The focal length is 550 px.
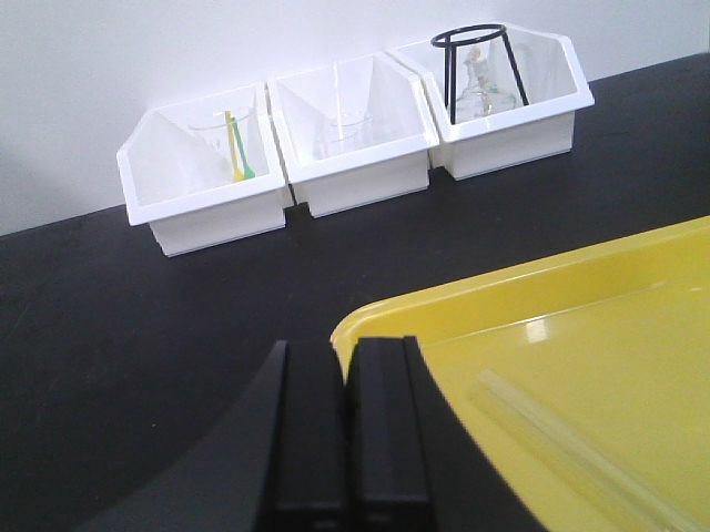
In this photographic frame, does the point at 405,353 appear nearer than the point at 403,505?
No

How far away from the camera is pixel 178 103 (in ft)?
2.328

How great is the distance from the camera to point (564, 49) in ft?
1.848

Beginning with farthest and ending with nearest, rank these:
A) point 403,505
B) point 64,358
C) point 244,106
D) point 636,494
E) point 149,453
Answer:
point 244,106 → point 64,358 → point 149,453 → point 636,494 → point 403,505

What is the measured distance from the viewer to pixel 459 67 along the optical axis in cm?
60.8

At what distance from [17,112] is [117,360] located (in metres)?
0.425

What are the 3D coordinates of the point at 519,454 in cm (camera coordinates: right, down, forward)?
(9.1, 11.0, 28.5)

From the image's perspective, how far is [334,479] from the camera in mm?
75

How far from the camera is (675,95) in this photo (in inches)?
26.43

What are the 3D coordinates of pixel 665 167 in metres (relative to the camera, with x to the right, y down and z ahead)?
(0.303, -0.071, 0.520)

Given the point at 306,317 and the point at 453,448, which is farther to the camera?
the point at 306,317

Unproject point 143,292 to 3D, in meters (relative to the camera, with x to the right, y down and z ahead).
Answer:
(-0.191, 0.047, 0.524)

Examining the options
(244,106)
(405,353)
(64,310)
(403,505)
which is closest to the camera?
(403,505)

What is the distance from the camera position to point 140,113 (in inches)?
27.91

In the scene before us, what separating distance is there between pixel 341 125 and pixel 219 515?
704 mm

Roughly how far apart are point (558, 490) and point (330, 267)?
0.270 metres

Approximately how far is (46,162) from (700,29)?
917 mm

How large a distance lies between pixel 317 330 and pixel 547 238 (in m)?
0.206

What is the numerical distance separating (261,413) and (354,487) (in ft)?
0.064

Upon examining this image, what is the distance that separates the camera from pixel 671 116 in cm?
61.9

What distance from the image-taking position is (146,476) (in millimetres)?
325

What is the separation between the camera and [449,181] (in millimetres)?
593

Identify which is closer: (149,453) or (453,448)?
(453,448)
